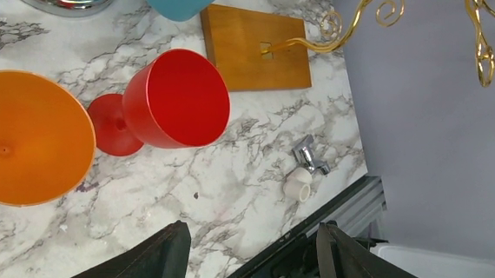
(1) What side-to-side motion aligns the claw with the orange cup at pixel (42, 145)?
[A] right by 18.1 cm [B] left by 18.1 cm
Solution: [B]
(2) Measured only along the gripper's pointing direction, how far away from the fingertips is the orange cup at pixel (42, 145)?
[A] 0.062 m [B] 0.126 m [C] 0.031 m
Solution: [B]
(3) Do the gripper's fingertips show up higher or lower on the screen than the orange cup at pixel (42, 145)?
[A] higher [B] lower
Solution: [B]
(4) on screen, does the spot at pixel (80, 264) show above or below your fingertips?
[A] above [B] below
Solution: [B]
